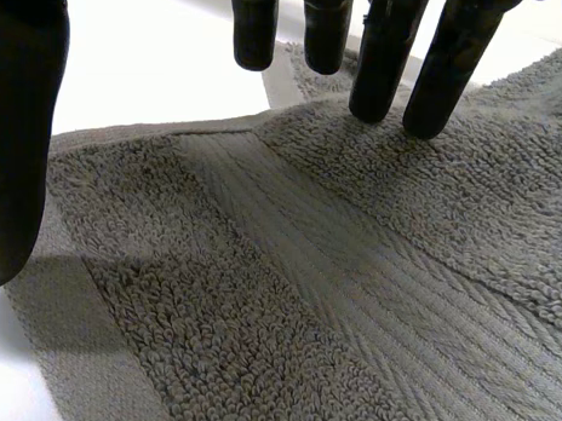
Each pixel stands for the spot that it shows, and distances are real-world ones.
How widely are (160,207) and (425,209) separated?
78 millimetres

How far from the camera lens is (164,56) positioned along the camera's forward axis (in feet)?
0.838

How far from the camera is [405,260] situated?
0.135 meters

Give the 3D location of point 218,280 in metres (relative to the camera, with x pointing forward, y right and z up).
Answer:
(0.126, -0.017, -0.019)

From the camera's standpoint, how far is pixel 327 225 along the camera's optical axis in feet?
0.463

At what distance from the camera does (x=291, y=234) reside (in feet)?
0.454

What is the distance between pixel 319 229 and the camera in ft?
0.459

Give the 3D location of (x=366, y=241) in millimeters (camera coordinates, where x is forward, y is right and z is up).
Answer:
(138, 24, -9)

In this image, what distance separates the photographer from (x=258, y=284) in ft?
0.416

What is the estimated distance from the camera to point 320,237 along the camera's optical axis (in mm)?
138

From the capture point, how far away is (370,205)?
5.80 inches

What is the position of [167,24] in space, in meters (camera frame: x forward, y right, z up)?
(0.280, -0.067, 0.110)

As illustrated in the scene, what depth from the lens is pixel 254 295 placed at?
0.408ft
